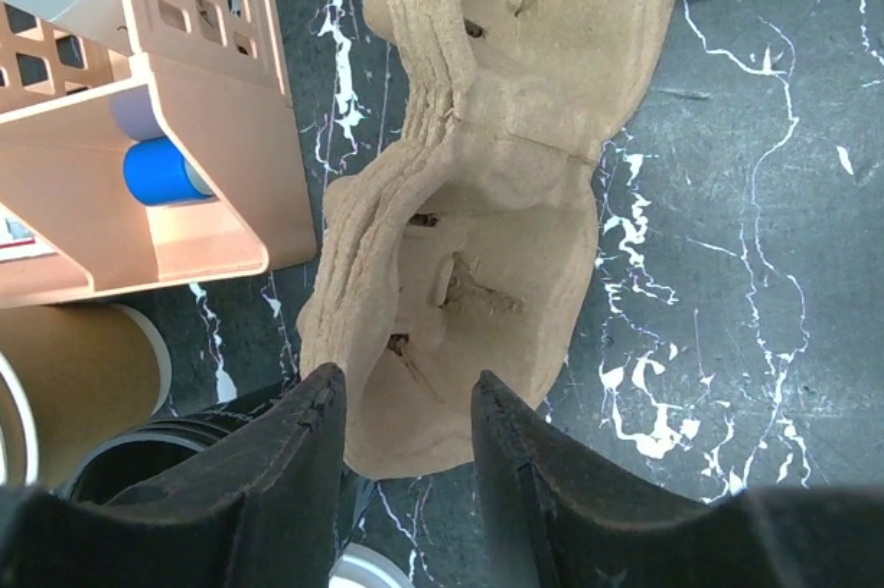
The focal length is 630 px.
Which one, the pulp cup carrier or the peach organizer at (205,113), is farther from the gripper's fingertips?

peach organizer

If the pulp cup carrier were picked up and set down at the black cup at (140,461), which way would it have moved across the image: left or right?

left

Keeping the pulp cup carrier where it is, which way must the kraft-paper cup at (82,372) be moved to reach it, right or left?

right

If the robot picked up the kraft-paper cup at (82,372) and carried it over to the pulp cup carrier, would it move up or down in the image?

up

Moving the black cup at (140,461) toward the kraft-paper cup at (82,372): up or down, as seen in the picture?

up

